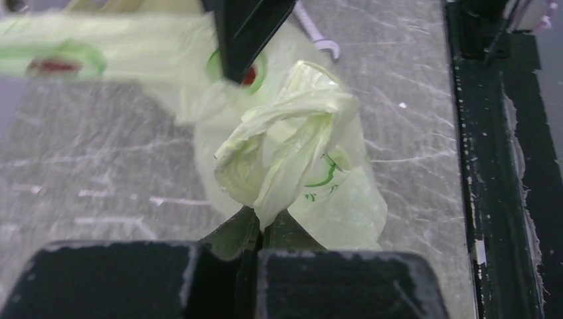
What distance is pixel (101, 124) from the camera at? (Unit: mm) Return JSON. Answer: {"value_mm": 457}
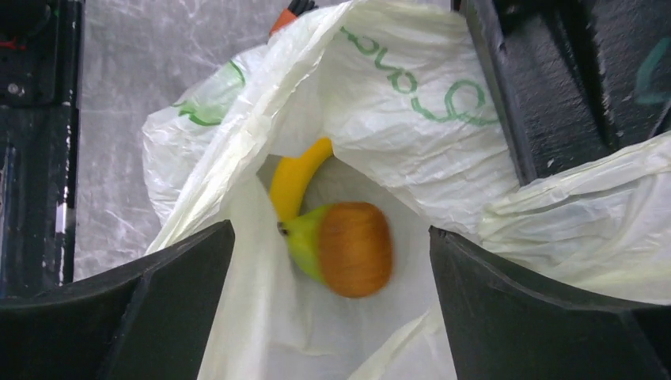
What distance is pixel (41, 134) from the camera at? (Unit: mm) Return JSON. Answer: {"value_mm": 356}
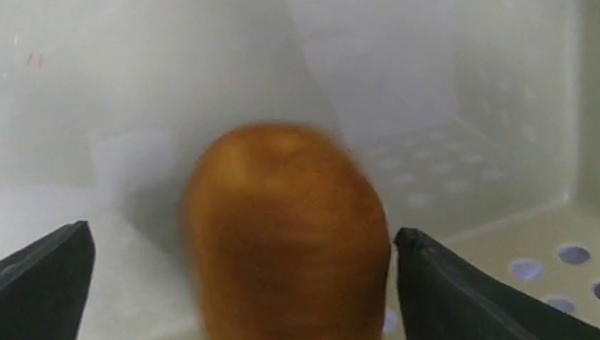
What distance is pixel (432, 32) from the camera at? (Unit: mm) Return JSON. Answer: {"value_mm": 160}
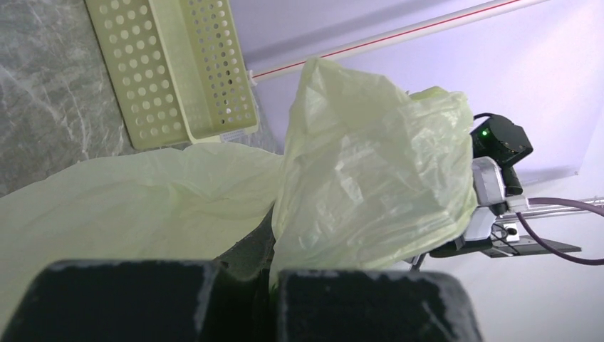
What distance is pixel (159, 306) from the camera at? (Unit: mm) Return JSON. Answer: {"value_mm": 31}
